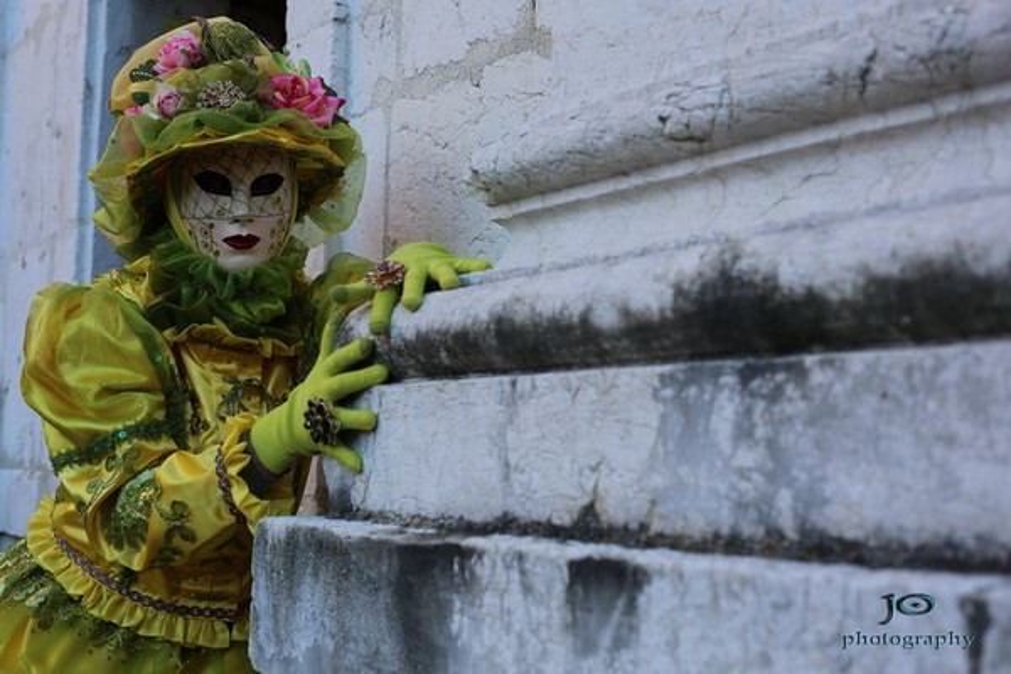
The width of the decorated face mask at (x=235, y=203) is 17.0 centimetres.
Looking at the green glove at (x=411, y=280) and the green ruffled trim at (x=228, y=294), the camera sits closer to the green glove.
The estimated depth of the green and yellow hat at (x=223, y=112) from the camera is 233.5 centimetres.
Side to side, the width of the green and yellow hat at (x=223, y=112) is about 34.6 centimetres.
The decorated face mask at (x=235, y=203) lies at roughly 238.7 centimetres from the camera.
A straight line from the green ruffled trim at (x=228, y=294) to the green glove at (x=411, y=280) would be 52.5 centimetres long.
